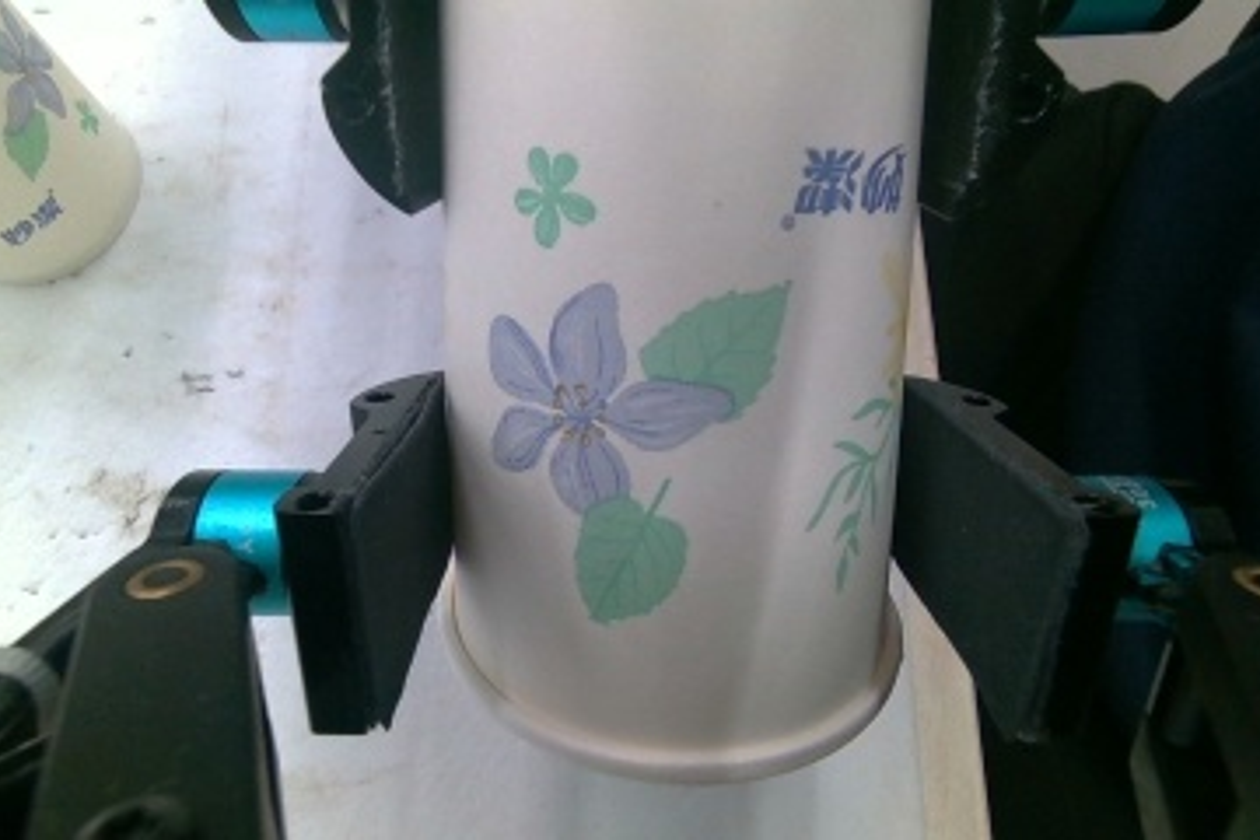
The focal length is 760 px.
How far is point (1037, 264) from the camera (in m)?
0.283
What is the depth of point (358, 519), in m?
0.069
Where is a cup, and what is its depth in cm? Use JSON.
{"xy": [680, 141], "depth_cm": 6.5}
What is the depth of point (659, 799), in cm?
15.2
